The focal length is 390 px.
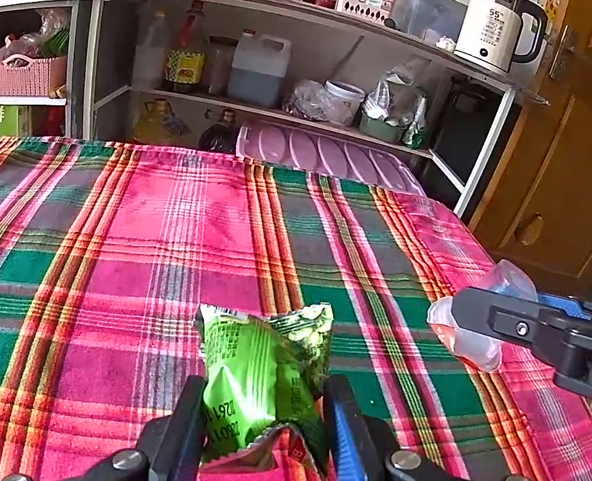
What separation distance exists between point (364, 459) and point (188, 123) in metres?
1.23

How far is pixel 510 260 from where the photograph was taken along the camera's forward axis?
119.6 cm

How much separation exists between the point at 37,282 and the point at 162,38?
38.96 inches

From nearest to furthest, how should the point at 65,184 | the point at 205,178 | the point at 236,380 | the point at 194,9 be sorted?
the point at 236,380 → the point at 65,184 → the point at 205,178 → the point at 194,9

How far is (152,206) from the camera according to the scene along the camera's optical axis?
304mm

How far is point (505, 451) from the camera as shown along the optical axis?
190 mm

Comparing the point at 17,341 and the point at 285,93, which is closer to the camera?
the point at 17,341

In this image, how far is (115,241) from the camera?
25.4 centimetres

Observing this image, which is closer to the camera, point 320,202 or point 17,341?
point 17,341

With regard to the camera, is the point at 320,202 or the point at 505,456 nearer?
the point at 505,456

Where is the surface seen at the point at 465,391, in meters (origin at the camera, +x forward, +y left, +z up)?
(0.224, -0.114, -0.096)

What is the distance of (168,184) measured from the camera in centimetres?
34.0

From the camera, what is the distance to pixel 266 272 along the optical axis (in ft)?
0.89

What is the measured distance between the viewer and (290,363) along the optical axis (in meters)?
0.10

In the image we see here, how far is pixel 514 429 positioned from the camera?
0.20 meters

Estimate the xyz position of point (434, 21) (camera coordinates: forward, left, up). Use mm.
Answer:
(915, -393, 622)

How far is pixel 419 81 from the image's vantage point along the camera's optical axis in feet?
3.93

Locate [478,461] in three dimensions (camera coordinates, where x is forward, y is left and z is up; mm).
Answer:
(181, -110, -123)

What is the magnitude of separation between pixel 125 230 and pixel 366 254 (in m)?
0.20

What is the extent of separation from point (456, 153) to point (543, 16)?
53.1cm

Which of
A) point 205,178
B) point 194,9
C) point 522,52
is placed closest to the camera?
point 205,178

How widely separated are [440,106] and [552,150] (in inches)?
16.65

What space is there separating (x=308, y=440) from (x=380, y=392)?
13.2 centimetres
